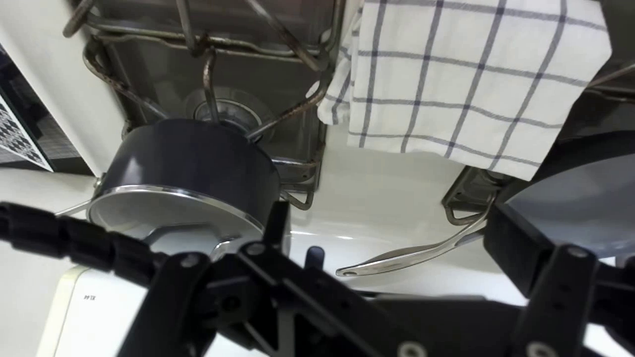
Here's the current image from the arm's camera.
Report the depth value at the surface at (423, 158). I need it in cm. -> 43.0 centimetres.
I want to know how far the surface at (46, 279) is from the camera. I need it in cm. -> 53.1 centimetres.
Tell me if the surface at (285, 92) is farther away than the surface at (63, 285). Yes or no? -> No.
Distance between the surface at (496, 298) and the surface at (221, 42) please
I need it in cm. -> 49.1 centimetres.
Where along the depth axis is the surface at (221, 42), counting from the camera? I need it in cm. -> 31.5 centimetres.
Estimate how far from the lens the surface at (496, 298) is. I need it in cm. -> 52.2 centimetres.
